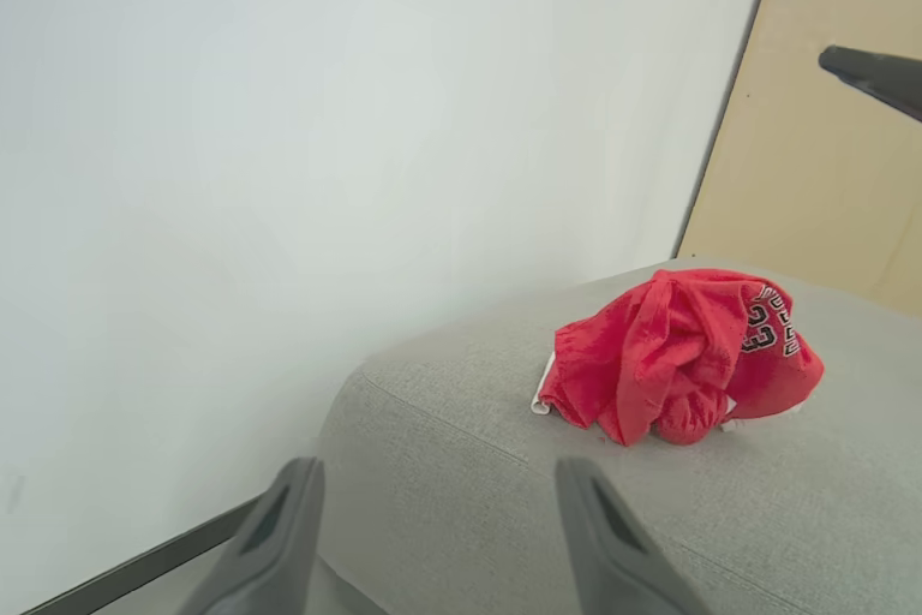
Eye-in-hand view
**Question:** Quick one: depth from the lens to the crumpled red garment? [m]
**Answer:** 0.409m

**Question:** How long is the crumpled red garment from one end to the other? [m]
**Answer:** 0.197m

